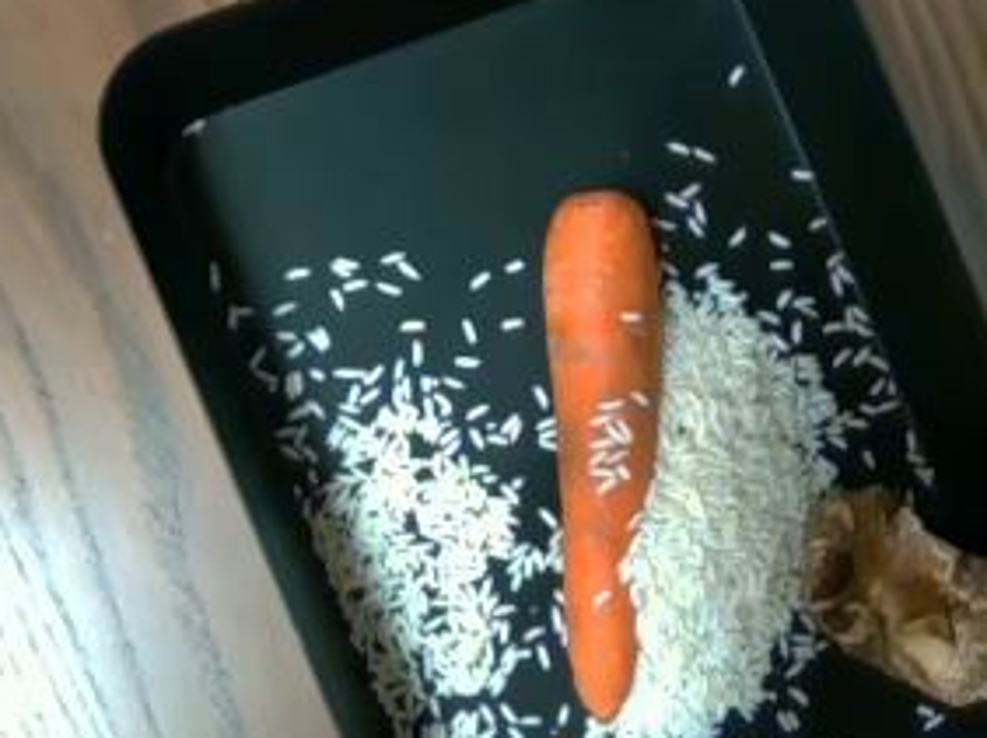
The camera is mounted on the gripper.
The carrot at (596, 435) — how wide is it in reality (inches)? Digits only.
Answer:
0.9
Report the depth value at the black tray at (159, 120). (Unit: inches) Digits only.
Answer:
11.4
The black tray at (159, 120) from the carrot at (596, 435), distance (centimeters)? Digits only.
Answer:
13.7
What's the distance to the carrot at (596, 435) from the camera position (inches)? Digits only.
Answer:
11.3
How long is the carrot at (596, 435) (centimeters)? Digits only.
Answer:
13.6
